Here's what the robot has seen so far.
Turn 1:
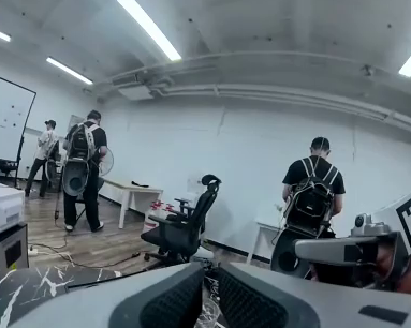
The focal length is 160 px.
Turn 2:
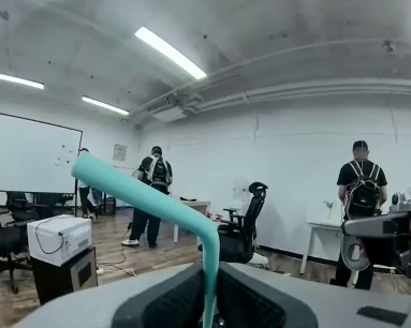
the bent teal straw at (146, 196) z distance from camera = 0.07 m.
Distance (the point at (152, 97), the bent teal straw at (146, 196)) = 5.08 m.
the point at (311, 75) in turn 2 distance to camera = 2.64 m.
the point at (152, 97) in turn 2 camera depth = 4.50 m.
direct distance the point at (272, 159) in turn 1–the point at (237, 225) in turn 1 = 1.36 m.
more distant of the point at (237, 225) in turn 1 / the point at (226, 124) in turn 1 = The point at (226, 124) in turn 1.
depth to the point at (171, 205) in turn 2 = 0.07 m.
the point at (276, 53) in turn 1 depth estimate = 2.01 m.
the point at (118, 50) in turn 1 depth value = 3.10 m.
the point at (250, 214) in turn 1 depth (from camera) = 2.71 m.
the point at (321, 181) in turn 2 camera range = 2.35 m.
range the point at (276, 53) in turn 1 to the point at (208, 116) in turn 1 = 1.80 m.
